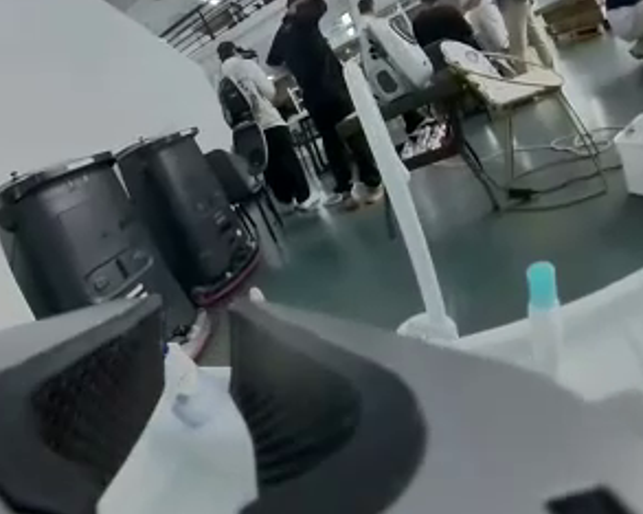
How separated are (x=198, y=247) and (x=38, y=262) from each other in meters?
0.92

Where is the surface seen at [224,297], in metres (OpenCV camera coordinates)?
(-0.529, 0.247, 1.896)

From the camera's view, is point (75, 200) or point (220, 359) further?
point (220, 359)

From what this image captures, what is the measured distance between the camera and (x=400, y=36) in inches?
53.71

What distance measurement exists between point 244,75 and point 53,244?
1.99 m

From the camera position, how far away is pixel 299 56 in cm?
196.2

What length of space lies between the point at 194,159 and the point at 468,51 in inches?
64.05

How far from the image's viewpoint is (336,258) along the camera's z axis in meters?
1.92

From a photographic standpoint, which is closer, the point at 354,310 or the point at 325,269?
the point at 354,310

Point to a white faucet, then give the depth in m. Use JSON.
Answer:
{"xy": [402, 176], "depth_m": 0.253}

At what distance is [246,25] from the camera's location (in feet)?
15.90

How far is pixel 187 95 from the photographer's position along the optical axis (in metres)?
3.18

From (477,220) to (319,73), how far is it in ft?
4.34

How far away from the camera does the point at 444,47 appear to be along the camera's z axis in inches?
52.98

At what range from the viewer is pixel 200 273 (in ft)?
5.96

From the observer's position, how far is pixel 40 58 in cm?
139.4

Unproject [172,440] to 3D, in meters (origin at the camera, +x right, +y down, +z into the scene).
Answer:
(-0.178, 0.262, 0.426)
